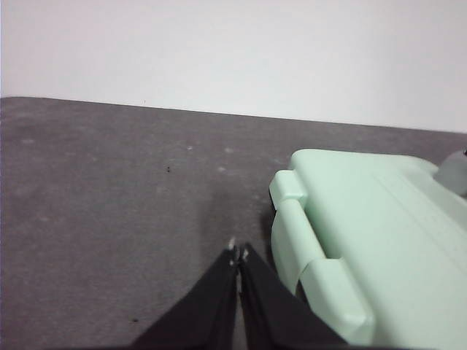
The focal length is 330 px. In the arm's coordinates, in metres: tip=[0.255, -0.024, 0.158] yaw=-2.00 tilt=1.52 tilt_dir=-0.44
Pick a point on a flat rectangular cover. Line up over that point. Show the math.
Flat rectangular cover: at (380, 233)
Where the gripper would land: below the picture
Error right in the picture ~ 0.105 m
Error up in the picture ~ 0.088 m
Picture right, in the arm's axes = (cos(yaw), sin(yaw)) = (cos(-2.00), sin(-2.00)) = (-0.416, -0.909)
Picture up, in the arm's axes = (-sin(yaw), cos(yaw)) = (0.909, -0.416)
Move = error right * picture right + error up * picture up = 0.105 * (-0.416, -0.909) + 0.088 * (0.909, -0.416) = (0.036, -0.132) m
Target = tip + move = (0.255, -0.024) + (0.036, -0.132) = (0.291, -0.156) m
Length of the move = sqrt(0.036**2 + (-0.132)**2) = 0.137 m
Lined up before the move (within 0.02 m)? 0.137 >= 0.02, so no
